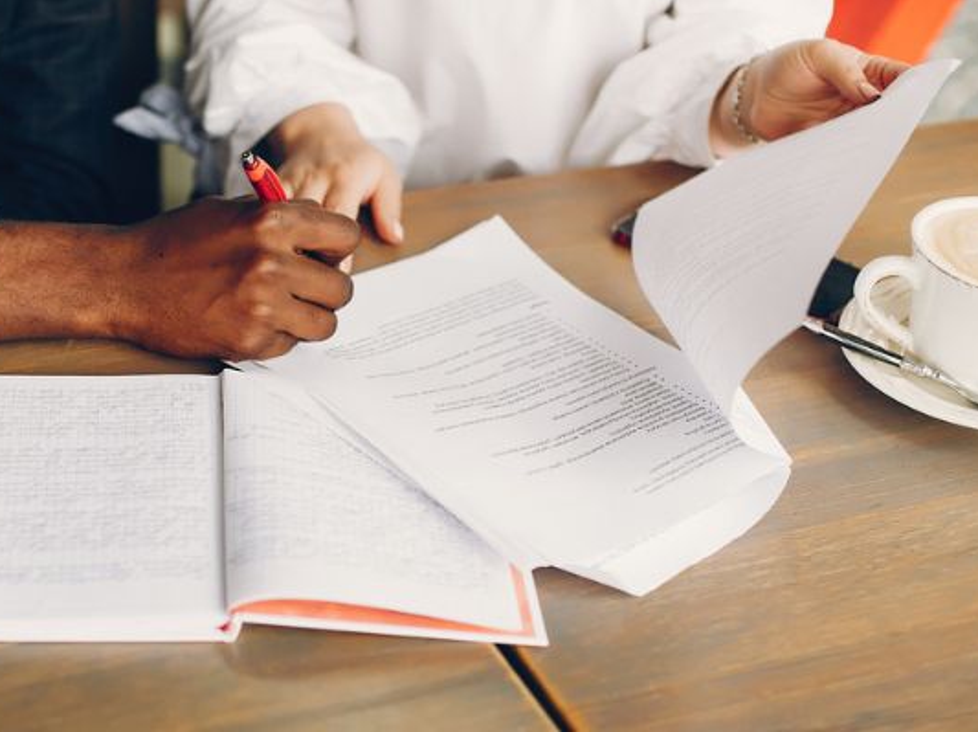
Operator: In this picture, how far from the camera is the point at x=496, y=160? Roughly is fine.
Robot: About 1.49 m
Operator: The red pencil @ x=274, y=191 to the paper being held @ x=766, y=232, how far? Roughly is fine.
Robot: About 0.27 m
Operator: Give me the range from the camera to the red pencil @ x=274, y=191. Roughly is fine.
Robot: About 1.09 m
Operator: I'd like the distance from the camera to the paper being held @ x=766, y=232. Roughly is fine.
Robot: About 1.03 m
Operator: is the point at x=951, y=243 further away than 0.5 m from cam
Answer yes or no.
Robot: Yes
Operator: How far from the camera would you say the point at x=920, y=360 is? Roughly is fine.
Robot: About 1.07 m
